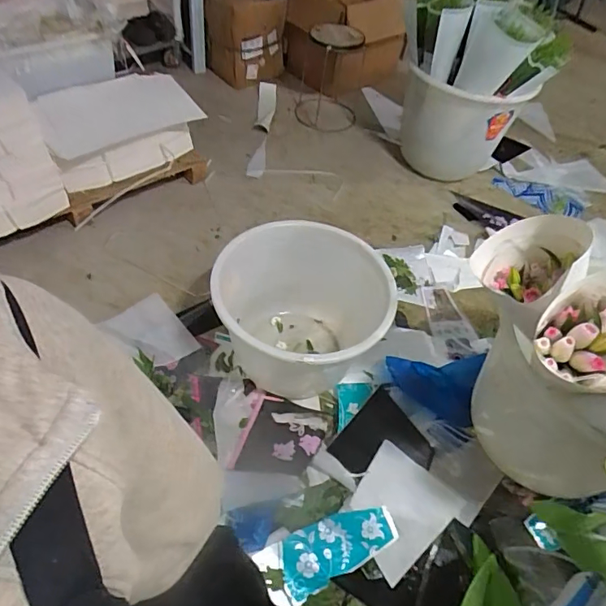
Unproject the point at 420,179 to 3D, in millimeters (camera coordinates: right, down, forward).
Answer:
(649, -681, 2688)

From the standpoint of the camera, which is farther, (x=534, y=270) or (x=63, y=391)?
(x=534, y=270)

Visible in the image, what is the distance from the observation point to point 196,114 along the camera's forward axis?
7.212 feet

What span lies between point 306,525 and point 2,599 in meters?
1.268

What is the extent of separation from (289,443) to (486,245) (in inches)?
31.46

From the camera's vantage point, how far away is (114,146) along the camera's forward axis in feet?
6.827

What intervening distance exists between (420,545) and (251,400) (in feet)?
2.179

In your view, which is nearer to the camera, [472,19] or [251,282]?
[251,282]

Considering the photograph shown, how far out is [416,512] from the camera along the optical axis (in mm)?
1392

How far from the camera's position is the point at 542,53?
81.95 inches

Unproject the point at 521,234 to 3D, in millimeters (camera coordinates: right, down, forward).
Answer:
(532, -167, 1181)

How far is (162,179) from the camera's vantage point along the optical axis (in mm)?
2222

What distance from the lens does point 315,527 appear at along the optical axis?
1362mm

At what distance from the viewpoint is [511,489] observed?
5.002ft

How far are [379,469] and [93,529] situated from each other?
1.365m

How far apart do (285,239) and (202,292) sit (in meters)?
0.449

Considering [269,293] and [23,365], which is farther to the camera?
[269,293]

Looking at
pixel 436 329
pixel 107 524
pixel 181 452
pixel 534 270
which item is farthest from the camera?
pixel 436 329

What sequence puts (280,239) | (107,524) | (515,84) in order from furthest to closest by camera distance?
(515,84)
(280,239)
(107,524)

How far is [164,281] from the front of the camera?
1.913 metres

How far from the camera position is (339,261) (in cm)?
166.0

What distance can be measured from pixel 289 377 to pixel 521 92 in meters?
1.673

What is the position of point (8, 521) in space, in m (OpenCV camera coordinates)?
(-0.099, 0.073, 0.164)
